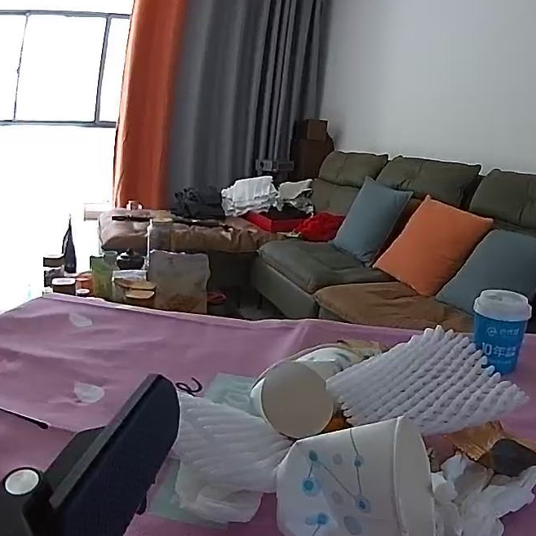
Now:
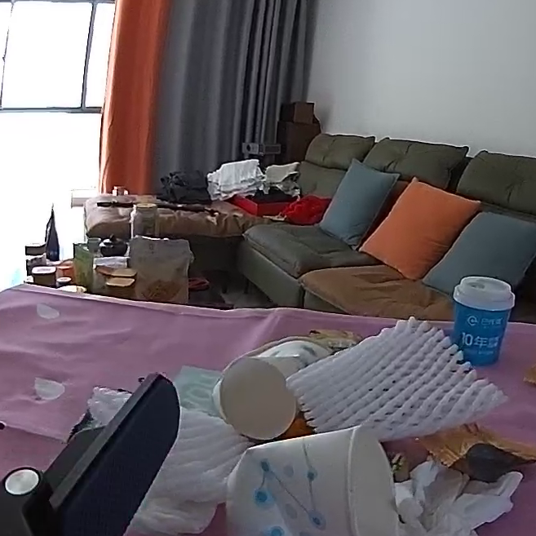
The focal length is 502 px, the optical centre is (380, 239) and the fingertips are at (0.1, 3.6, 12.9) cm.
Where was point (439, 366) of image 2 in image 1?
[465, 370]
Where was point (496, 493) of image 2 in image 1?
[519, 485]
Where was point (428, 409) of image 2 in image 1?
[456, 407]
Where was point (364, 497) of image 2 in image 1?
[406, 481]
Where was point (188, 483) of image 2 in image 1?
[241, 472]
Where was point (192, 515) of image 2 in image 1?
[239, 505]
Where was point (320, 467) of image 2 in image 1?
[366, 455]
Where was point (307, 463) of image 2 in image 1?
[354, 451]
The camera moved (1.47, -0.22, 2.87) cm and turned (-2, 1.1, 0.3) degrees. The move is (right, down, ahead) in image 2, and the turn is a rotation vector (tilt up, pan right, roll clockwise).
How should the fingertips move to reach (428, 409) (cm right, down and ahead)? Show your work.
Match in image 1: (456, 407)
Lens distortion: too large to triangulate
Depth by eye ≈ 26.9 cm
Right of the camera ≈ 2.7 cm
Down from the camera ≈ 9.5 cm
From the fingertips = (right, down, depth) − fingertips = (2.7, 9.5, 26.9) − (0.1, 3.6, 12.9) = (2.6, 5.9, 14.0) cm
Between the fingers? no
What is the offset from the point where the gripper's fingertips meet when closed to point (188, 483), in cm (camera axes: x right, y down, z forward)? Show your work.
Match in image 1: (241, 472)
Lens distortion: too large to triangulate
Depth by eye ≈ 22.9 cm
Right of the camera ≈ -10.1 cm
Down from the camera ≈ 12.9 cm
From the fingertips = (right, down, depth) − fingertips = (-10.1, 12.9, 22.9) − (0.1, 3.6, 12.9) = (-10.2, 9.3, 10.0) cm
Between the fingers? no
